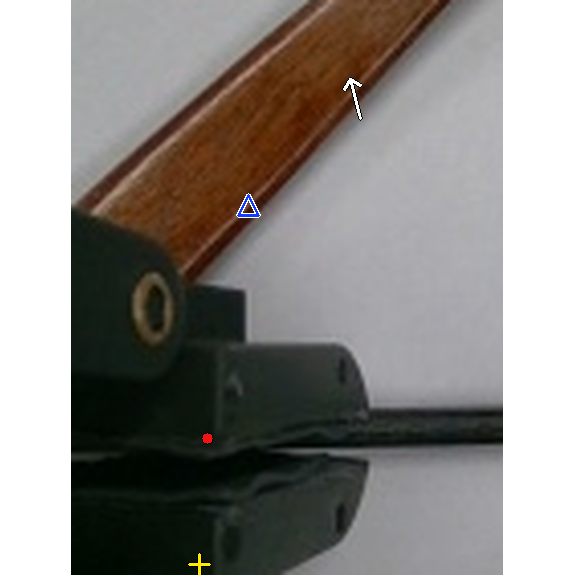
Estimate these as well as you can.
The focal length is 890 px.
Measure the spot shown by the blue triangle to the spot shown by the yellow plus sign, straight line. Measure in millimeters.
50 millimeters
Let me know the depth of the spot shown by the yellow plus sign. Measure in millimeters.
71 millimeters
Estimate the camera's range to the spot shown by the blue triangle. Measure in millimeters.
110 millimeters
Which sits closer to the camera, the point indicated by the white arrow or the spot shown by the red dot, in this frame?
the spot shown by the red dot
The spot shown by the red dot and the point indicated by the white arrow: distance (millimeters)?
57 millimeters
